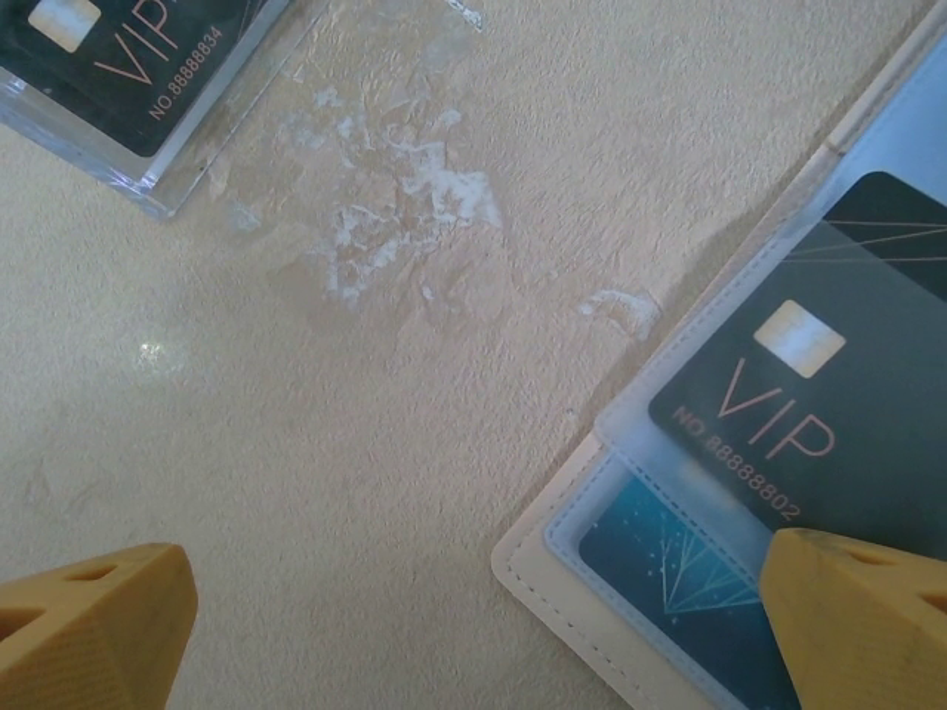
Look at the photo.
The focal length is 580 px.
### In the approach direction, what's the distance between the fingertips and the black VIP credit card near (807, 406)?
1.4 cm

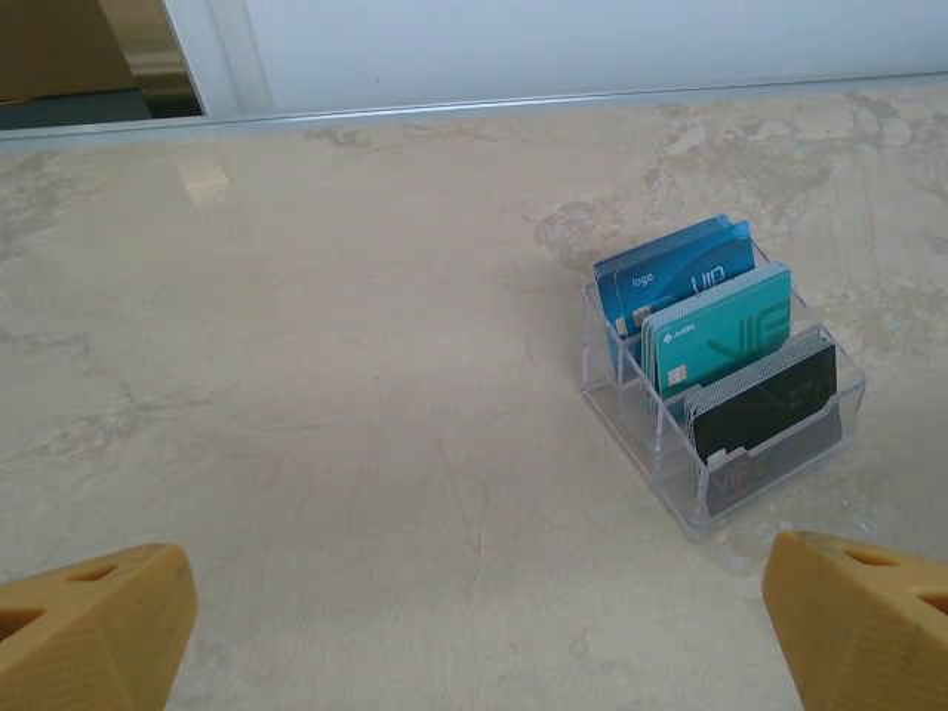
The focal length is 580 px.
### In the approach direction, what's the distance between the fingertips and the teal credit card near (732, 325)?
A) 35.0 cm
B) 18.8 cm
B

